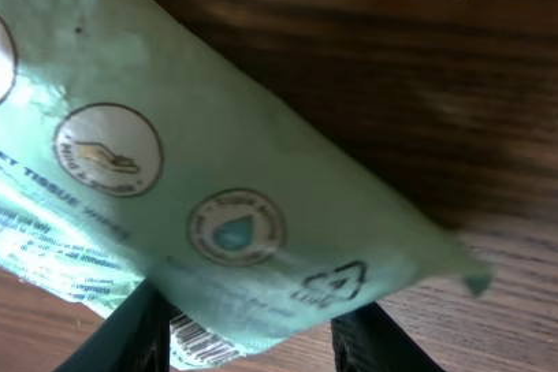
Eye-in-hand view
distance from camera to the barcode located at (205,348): 9.0 centimeters
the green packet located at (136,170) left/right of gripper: left
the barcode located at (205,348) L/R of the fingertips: left
